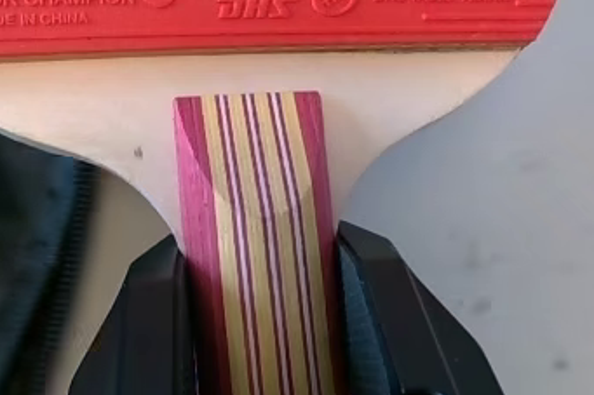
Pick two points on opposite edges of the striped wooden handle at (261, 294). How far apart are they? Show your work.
Real span ≈ 2.4 cm
Opposite edges: (196, 300), (337, 288)
Span in the image = √((337 − 196)² + (300 − 288)²) = 142 px
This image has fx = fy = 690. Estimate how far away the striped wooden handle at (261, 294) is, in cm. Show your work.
Distance from the camera = focal length × real span / span in the image = 690 × 2.4 / 142 = 11.7 cm
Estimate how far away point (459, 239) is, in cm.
19.4
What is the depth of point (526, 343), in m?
0.190
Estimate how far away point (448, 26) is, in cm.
12.6
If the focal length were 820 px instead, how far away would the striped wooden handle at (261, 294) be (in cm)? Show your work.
Distance from the camera = focal length × real span / span in the image = 820 × 2.4 / 142 = 13.9 cm
